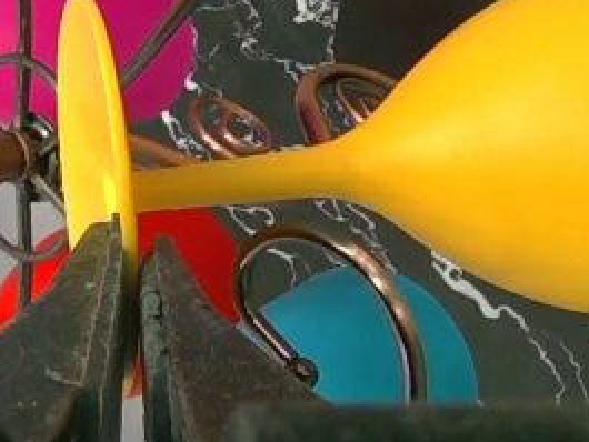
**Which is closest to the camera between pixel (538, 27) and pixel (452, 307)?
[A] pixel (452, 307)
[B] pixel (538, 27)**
B

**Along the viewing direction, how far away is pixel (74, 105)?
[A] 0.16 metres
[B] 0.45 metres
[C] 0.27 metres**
A

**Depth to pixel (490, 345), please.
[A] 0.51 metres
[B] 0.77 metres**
A

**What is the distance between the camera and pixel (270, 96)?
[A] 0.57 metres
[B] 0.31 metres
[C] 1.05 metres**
A

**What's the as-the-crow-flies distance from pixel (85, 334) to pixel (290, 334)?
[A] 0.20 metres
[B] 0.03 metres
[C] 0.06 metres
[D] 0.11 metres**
A

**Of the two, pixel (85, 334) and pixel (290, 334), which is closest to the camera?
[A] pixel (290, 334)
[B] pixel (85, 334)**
B

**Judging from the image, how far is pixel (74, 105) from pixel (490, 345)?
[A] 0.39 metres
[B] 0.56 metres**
A

